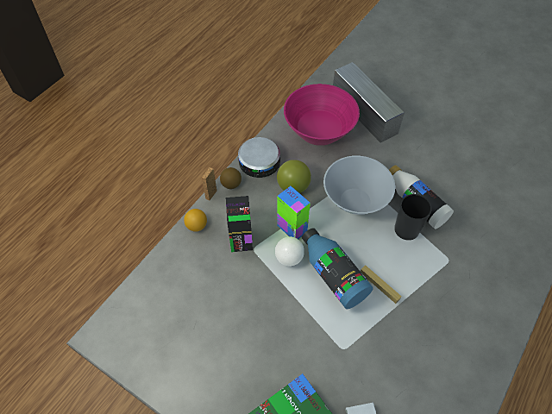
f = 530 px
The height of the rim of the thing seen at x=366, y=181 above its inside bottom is 5.7 centimetres.
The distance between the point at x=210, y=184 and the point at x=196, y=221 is 8.2 centimetres.
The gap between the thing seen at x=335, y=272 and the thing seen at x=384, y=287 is 1.6 centimetres.
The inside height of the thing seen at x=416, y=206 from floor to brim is 7.3 centimetres.
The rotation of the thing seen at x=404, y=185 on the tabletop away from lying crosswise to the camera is 54 deg.
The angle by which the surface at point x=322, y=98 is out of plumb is 30 deg.
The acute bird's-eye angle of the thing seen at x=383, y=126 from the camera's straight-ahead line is 32 deg.
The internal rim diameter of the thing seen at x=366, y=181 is 12.8 centimetres.
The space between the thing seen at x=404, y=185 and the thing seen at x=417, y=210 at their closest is 0.7 centimetres.
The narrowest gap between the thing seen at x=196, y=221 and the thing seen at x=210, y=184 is 4.0 centimetres.
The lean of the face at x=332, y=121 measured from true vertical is 89 deg.
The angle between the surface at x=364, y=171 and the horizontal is 58 deg.
